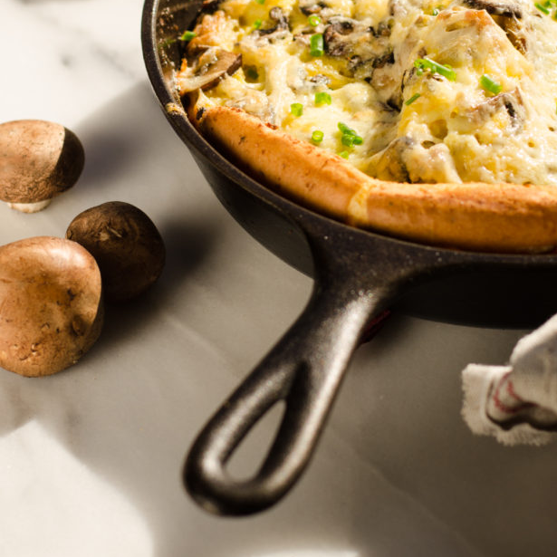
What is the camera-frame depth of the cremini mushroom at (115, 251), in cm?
57.1
